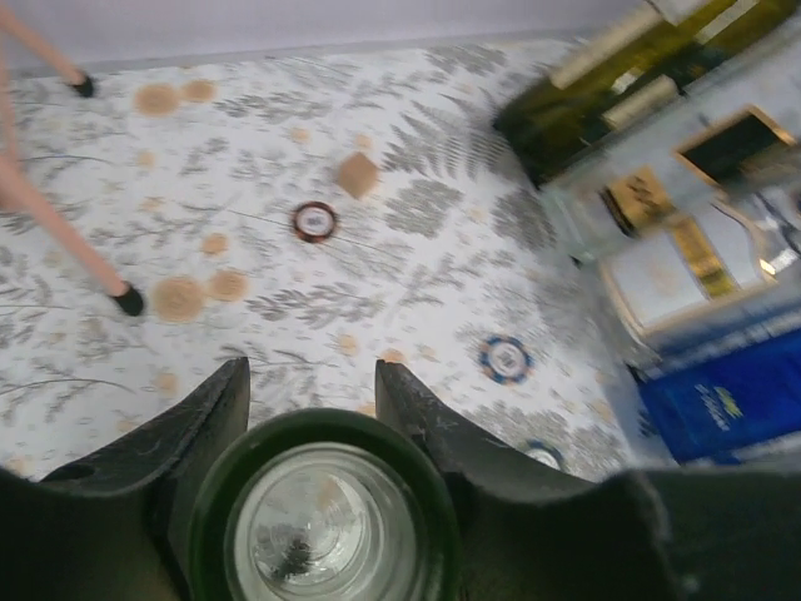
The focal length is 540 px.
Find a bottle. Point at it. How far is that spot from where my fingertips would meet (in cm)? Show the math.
Where the fingertips would meet: at (320, 374), depth ≈ 14.9 cm
Bottle: at (751, 257), depth ≈ 31.8 cm
Ahead = object depth − fingertip depth = 31.8 − 14.9 = 16.9 cm
Right of the fingertips ≈ 25.5 cm
Down from the fingertips ≈ -4.8 cm
Distance = √(ahead² + right² + down²) = √(16.9² + 25.5² + (-4.8)²) = 31.0 cm
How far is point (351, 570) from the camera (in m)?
0.073
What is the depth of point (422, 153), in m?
0.491
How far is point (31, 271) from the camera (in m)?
0.425
